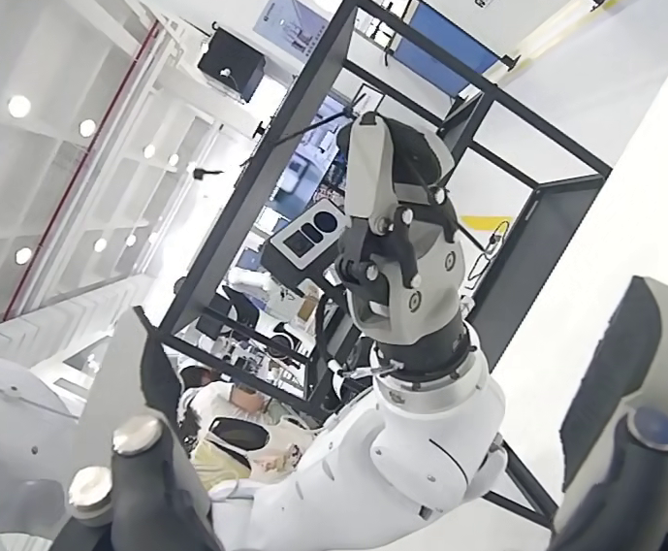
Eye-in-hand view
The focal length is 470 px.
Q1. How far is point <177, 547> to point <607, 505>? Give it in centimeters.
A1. 6.0cm

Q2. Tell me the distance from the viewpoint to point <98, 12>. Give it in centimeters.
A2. 347.6cm

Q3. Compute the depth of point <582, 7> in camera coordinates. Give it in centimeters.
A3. 284.3cm

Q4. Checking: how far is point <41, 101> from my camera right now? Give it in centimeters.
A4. 364.6cm

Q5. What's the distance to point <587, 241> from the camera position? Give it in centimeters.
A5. 56.1cm

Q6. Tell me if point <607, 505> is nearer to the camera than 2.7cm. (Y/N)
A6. N

